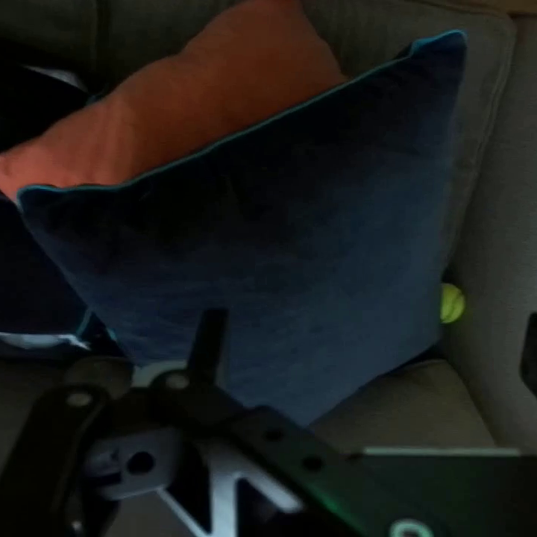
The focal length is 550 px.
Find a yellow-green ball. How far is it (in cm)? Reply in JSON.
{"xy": [453, 303], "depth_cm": 83.3}
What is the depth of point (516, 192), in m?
0.745
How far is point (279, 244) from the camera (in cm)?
47.3
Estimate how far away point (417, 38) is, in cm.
71.0
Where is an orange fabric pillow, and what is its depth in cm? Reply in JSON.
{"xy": [207, 89], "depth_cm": 57.8}
